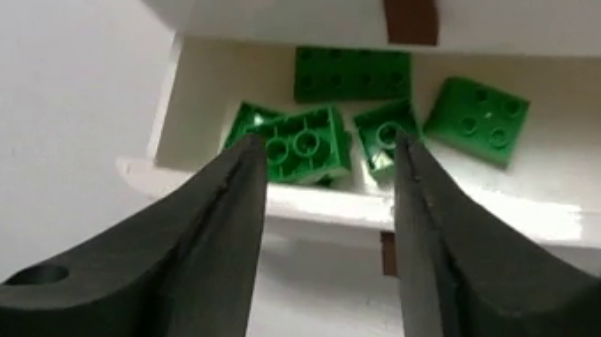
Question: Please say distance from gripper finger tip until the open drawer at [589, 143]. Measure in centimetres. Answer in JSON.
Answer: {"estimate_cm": 23.5}

